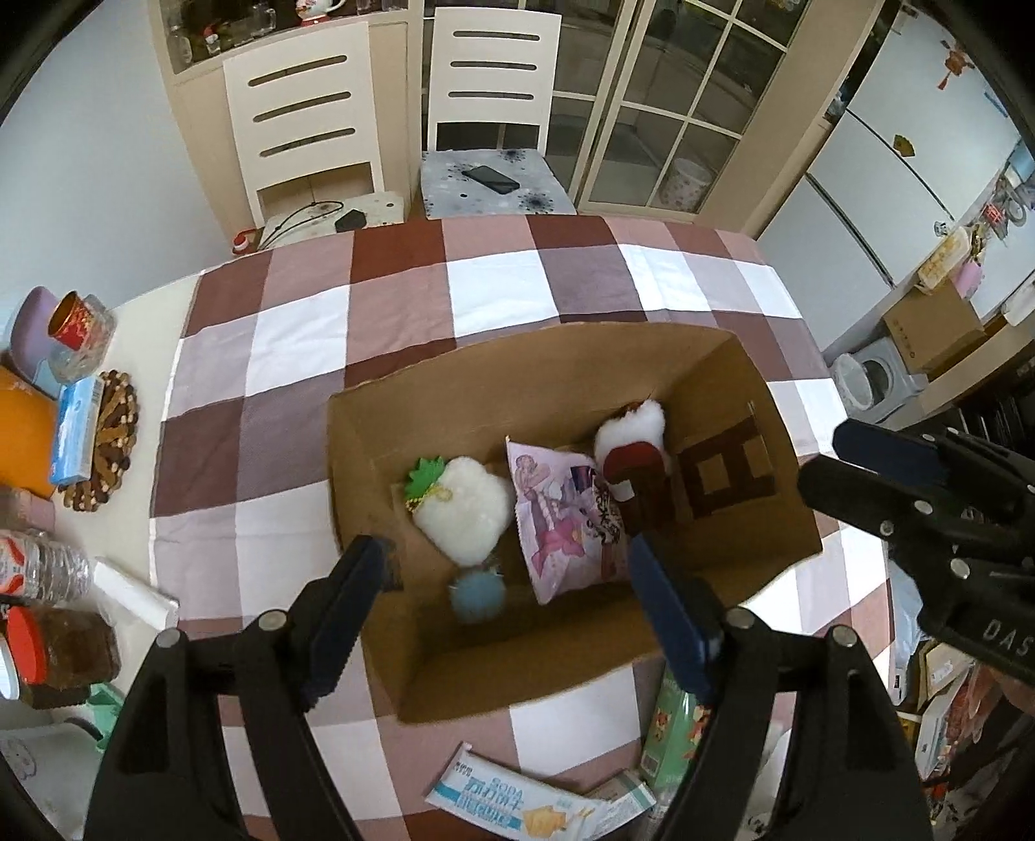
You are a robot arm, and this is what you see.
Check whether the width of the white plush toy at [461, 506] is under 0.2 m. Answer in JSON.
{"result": true}
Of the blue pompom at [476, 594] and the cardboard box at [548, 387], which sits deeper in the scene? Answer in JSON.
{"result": "blue pompom"}
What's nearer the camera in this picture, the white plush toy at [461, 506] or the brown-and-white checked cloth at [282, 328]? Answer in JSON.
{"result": "white plush toy"}
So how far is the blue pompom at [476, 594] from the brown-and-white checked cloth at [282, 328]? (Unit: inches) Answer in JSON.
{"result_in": 12.6}
